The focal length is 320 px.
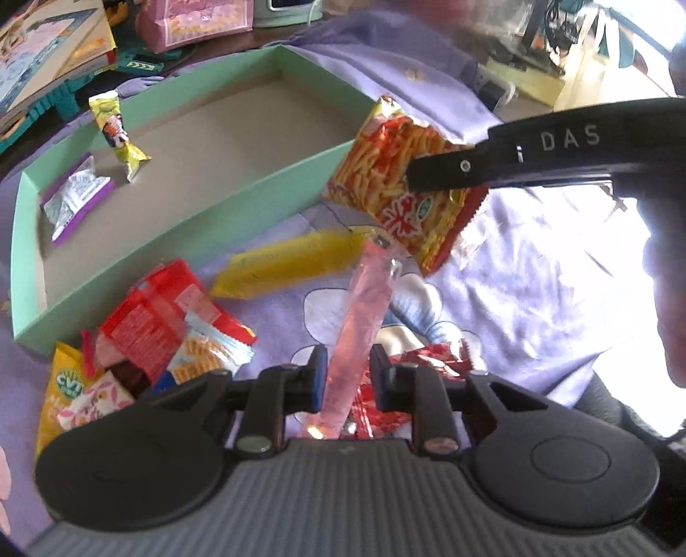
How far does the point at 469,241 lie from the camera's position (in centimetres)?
25.4

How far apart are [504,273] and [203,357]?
24.9 cm

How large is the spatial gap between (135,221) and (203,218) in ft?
0.36

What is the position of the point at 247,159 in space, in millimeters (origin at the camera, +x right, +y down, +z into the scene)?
(-100, -117, 297)

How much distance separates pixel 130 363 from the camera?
186mm

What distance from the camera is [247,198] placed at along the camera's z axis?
21.8 cm

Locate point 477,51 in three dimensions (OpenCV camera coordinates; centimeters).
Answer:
(27.0, -45.8, 49.5)

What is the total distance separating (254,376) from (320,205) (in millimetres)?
158

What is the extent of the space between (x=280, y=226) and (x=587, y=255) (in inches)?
13.02

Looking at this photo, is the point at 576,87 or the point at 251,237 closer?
the point at 251,237

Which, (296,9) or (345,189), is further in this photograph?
(296,9)

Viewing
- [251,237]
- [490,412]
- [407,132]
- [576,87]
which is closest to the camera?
[490,412]

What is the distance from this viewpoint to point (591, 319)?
241mm

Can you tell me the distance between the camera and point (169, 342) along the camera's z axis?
0.18m

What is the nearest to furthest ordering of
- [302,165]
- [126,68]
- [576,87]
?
[302,165] < [126,68] < [576,87]

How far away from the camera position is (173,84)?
0.29 m

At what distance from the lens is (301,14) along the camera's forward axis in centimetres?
50.1

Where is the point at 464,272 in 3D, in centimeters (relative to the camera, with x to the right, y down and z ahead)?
(10.0, -0.2, 25.8)

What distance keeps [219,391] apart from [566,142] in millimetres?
123

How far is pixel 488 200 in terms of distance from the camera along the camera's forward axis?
0.30 meters

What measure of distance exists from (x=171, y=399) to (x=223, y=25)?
647 mm

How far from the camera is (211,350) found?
182mm
